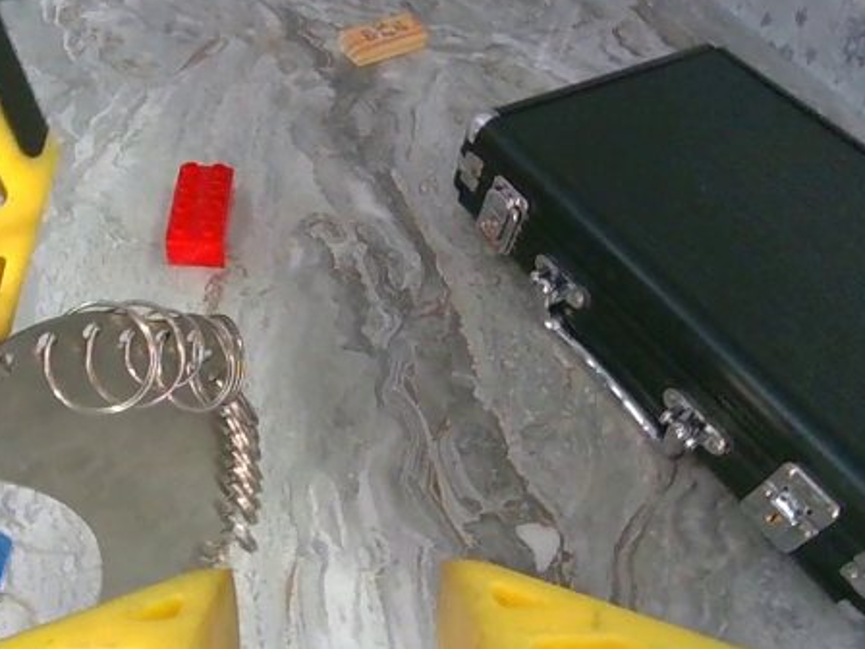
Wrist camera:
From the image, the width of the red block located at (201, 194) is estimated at three centimetres.
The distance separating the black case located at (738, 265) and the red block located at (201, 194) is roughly twenty-eight centimetres.
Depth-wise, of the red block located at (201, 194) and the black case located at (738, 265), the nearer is the black case.
